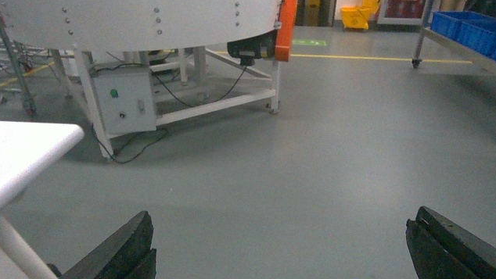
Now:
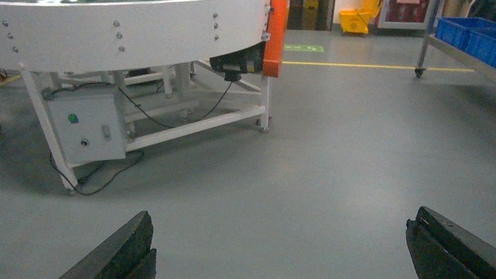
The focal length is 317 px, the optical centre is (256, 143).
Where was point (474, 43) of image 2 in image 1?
[465, 33]
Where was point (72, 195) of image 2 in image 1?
[109, 163]
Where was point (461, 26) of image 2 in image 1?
[453, 19]
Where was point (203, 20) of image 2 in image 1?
[227, 8]
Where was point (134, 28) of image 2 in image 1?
[170, 14]
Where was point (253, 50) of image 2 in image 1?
[266, 37]
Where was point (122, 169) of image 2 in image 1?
[150, 143]
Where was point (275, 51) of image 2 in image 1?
[286, 38]
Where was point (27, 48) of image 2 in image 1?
[81, 30]
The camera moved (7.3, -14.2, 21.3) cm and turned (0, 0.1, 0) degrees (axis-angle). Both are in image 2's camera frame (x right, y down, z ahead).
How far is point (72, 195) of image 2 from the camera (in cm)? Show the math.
Same point in image 1: (109, 163)
Lens distortion: small
Without the rotation = (109, 163) rotated by (0, -0.1, 0) degrees = (108, 163)
Parallax in x = 108 - 72 = 36 px
Pixels from centre = 108 - 256 = -148 px
Depth = (focal length * move right - pixels from centre * move ahead) / parallax = (317 * 7.3 - (-148) * 21.3) / 36 = (2314.1 - (-3152.4)) / 36 = 5466.5 / 36 = 151.8 cm
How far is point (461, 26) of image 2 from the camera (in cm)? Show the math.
Same point in image 1: (453, 19)
Lens distortion: small
Without the rotation = (453, 19) rotated by (0, -0.1, 0) degrees = (452, 19)
Parallax in x = 452 - 461 = -9 px, too small to triangulate
Depth by eye: about 234.3 cm
